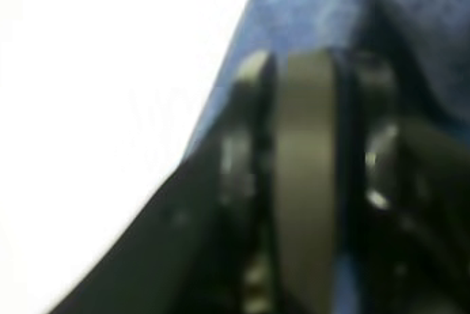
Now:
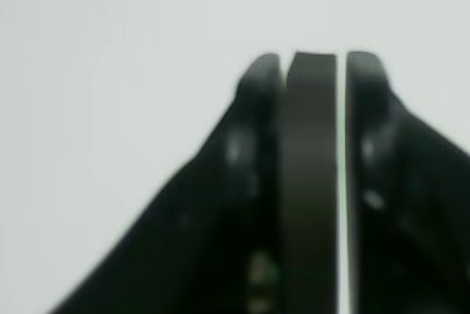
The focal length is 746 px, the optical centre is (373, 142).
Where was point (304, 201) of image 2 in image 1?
moved
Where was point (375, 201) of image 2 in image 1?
on the gripper
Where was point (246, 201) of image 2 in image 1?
on the gripper
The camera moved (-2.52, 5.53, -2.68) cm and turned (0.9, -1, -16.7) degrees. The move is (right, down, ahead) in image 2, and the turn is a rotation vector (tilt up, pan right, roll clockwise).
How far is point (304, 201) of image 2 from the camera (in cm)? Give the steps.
Same point in image 1: it moved, so can't triangulate
Depth by eye ≈ 9.1 cm
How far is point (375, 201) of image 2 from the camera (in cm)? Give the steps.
Same point in image 1: it moves with the camera, so can't triangulate
Depth by eye ≈ 9.1 cm
